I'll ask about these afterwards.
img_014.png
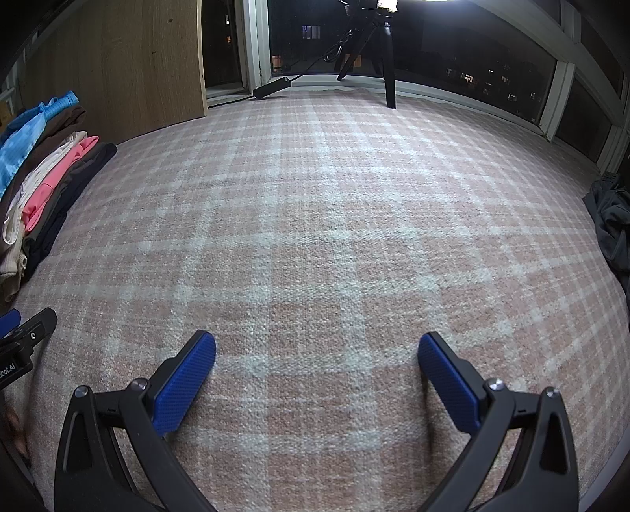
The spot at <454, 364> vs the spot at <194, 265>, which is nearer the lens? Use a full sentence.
From the camera's viewpoint, the closer of the spot at <454, 364> and the spot at <194, 265> is the spot at <454, 364>.
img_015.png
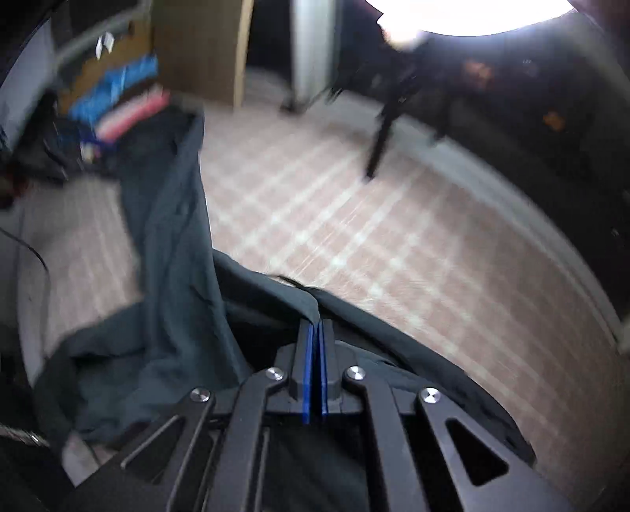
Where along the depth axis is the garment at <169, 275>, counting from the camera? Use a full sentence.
The distance between the camera and the garment at <169, 275> comes out to 18.6 centimetres.
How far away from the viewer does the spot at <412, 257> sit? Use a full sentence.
The camera sees the spot at <412, 257> at a depth of 21.1 centimetres.
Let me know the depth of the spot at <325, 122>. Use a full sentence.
The camera is separated from the spot at <325, 122> by 32.0 centimetres.
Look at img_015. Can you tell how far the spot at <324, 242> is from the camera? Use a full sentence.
The z-distance from the camera to the spot at <324, 242> is 21.7 centimetres.
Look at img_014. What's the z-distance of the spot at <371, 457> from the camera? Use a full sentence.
The distance between the camera and the spot at <371, 457> comes out to 9.0 centimetres.
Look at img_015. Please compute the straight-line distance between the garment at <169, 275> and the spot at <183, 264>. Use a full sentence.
The 3D distance between the garment at <169, 275> and the spot at <183, 264> comes to 1.6 centimetres.
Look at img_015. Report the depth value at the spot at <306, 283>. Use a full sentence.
The range from the camera to the spot at <306, 283> is 19.6 centimetres.
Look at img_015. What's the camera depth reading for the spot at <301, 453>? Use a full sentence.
Looking through the camera, the spot at <301, 453> is about 12.1 centimetres away.
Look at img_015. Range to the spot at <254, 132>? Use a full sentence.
Looking through the camera, the spot at <254, 132> is about 30.6 centimetres away.
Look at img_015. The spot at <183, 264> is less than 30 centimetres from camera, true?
yes
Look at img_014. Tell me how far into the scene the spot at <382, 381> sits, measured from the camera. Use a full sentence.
The spot at <382, 381> lies at roughly 11.5 centimetres from the camera.
